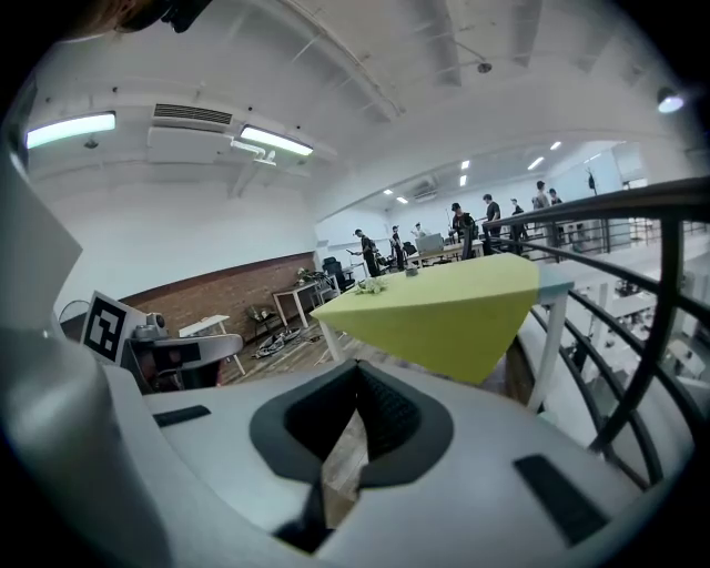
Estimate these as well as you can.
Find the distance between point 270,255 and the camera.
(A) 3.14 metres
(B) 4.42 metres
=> (A) 3.14 metres
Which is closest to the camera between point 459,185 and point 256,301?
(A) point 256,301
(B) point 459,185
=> (A) point 256,301
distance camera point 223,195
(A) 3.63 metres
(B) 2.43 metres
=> (B) 2.43 metres
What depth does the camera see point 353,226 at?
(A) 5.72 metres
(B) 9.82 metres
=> (A) 5.72 metres
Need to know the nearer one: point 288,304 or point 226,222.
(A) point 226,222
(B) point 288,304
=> (A) point 226,222
